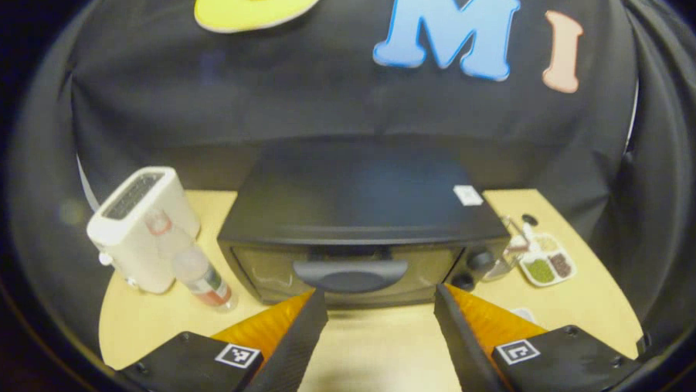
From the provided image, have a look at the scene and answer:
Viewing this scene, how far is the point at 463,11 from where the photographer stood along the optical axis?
1.065 feet

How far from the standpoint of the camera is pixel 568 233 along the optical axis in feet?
1.46

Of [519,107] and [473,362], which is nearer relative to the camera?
[473,362]

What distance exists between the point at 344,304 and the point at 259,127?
46.5 cm

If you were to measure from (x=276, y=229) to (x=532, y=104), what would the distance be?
0.67 metres

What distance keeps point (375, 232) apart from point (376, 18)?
0.46 metres

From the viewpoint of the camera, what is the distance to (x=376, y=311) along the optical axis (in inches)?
12.78

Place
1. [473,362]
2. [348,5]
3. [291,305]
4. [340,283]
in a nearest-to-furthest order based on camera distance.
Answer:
[473,362]
[291,305]
[340,283]
[348,5]

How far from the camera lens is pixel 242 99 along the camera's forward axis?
0.49 m

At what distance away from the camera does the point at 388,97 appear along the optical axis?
1.629 ft

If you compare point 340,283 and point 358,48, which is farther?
point 358,48

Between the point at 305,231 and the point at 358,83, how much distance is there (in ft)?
1.31

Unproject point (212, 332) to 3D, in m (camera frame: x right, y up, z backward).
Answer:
(-0.207, -0.228, -0.272)

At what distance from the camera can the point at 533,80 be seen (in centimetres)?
41.5

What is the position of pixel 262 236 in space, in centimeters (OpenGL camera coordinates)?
(-8.3, -4.4, -22.5)

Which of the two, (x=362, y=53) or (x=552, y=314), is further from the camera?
(x=362, y=53)

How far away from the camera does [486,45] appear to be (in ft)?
1.25

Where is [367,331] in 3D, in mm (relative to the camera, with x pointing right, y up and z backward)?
(21, -213, -295)

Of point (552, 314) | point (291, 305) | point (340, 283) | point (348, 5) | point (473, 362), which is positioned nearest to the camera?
point (473, 362)

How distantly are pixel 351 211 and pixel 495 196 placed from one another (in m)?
0.53

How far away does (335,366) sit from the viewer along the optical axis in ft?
0.82

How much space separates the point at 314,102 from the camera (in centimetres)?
50.6

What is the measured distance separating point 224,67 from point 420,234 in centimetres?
54.7
